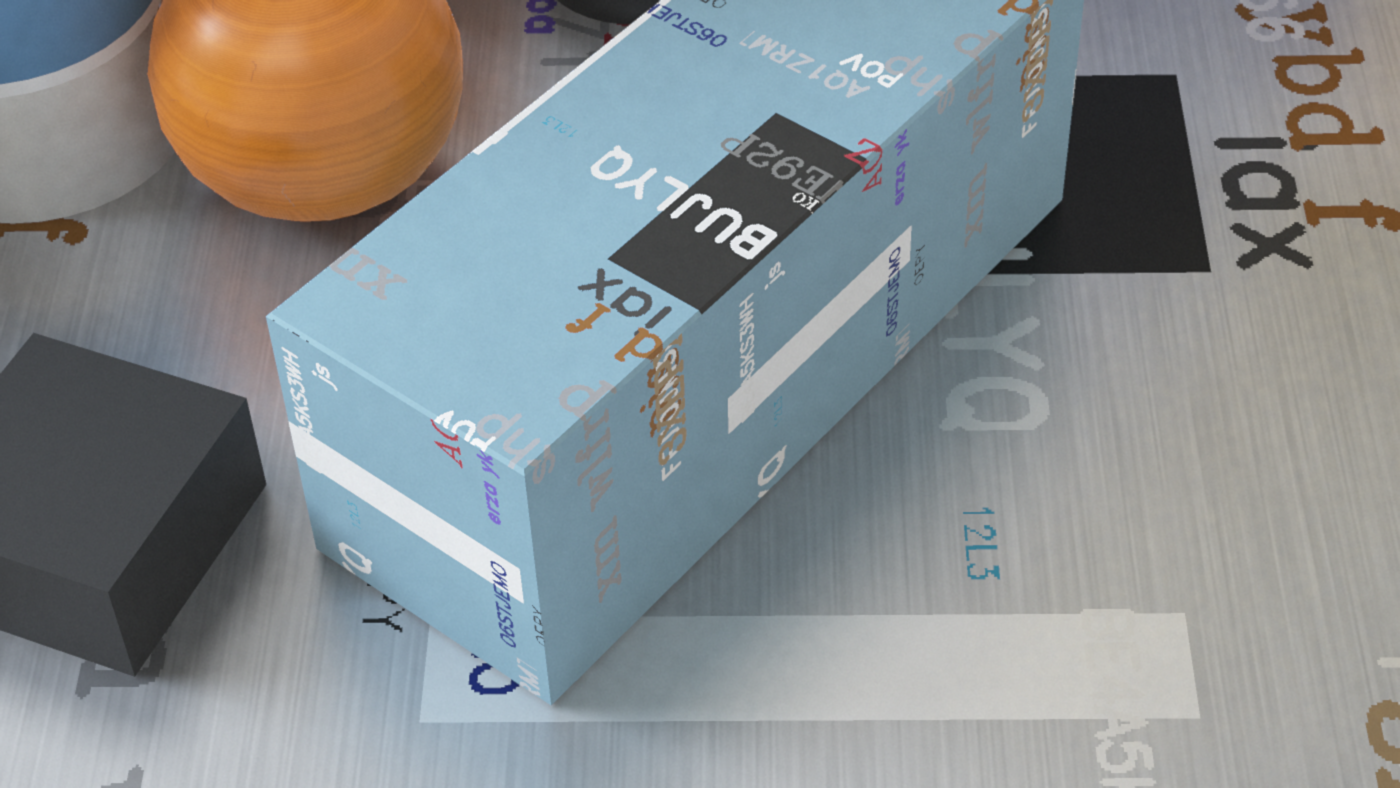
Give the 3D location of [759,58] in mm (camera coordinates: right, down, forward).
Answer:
(13, -72, 544)

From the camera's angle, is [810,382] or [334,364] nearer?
[334,364]

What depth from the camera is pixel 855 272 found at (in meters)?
0.542

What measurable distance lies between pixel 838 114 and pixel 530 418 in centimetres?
10.3

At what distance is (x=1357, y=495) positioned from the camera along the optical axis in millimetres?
554

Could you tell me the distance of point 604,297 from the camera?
0.497 m

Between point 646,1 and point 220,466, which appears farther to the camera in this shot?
point 646,1

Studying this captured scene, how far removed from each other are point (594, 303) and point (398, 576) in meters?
0.078

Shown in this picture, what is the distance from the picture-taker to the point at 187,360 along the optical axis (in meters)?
0.590

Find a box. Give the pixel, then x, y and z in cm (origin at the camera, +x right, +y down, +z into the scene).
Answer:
[658, 301], at (-0.8, -1.8, 49.6)

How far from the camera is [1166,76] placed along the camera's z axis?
2.128ft

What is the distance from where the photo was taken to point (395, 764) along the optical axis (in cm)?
51.3

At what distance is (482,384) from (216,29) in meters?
0.140

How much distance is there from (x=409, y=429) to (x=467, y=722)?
69 millimetres

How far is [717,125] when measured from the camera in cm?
53.0

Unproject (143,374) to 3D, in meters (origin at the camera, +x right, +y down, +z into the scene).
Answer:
(-0.120, -0.004, 0.548)

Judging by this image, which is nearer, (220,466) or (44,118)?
(220,466)

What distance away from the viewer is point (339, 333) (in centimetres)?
49.2
